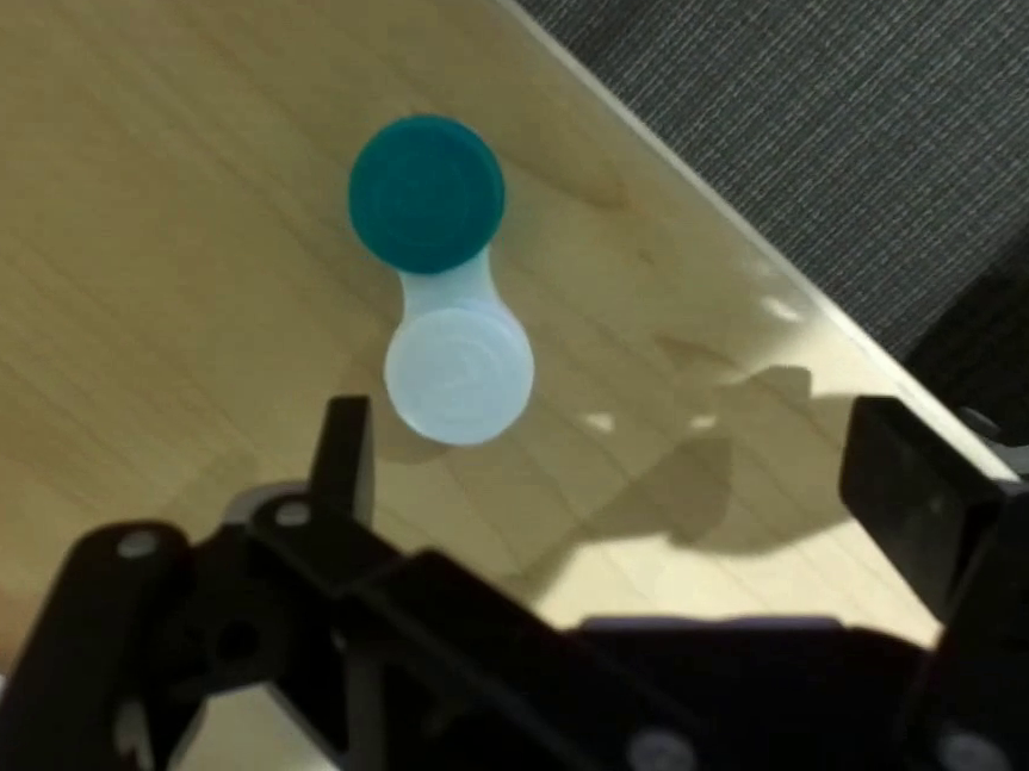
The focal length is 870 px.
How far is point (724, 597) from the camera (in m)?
0.199
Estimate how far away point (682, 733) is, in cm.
7.1
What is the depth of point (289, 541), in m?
0.109
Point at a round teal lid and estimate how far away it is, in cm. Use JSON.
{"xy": [426, 176], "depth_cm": 16.2}
